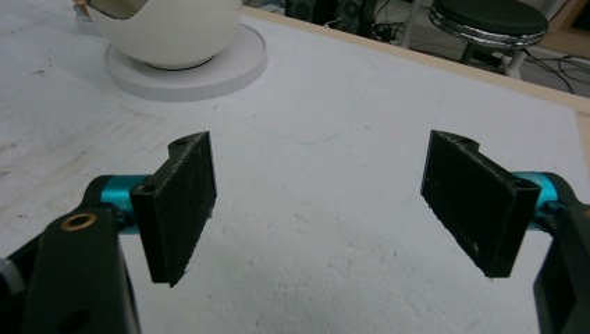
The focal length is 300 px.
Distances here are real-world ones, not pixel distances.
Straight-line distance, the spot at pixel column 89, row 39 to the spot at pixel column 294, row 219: 342 mm.
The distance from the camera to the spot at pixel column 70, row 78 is 296 mm.
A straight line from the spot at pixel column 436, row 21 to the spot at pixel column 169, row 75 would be 881 mm long.
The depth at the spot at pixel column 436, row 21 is 891 mm.
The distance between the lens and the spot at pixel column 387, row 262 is 179 mm.
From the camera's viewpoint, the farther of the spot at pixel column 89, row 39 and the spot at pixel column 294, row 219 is the spot at pixel column 89, row 39.
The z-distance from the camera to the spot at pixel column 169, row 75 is 284 mm.
